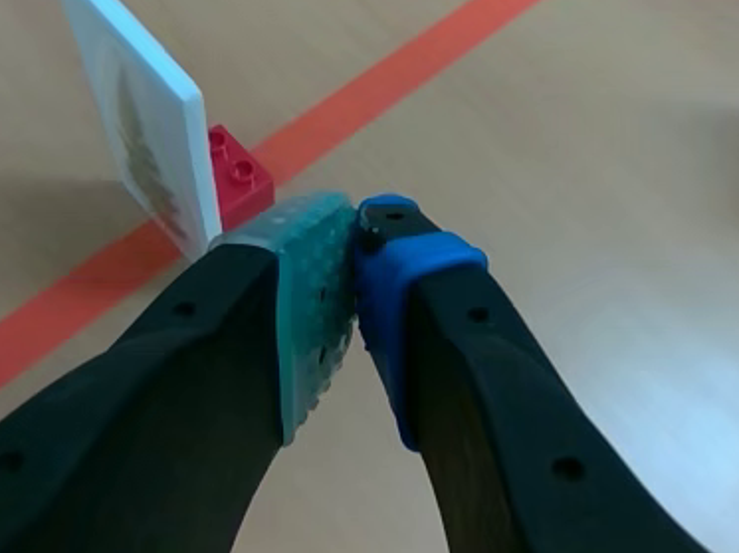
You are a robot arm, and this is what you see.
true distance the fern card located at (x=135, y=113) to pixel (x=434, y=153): 0.127 meters
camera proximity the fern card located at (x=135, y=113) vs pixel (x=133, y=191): the fern card located at (x=135, y=113)
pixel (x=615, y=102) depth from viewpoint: 0.320 meters
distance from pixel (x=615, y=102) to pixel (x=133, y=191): 0.198 meters
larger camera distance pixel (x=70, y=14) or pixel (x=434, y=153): pixel (x=434, y=153)
